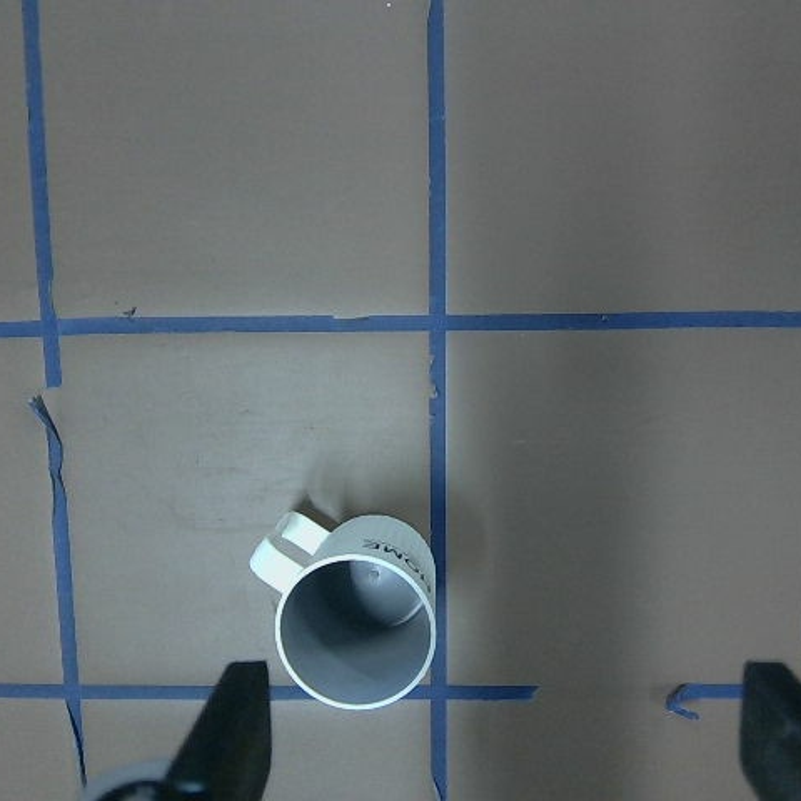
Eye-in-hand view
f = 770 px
> Tell me the distance from the camera to the cup. I need it in centimeters. No need to be exact.
Roughly 49 centimeters.
> Is the cup leftward or rightward of the gripper?
Left, no doubt.
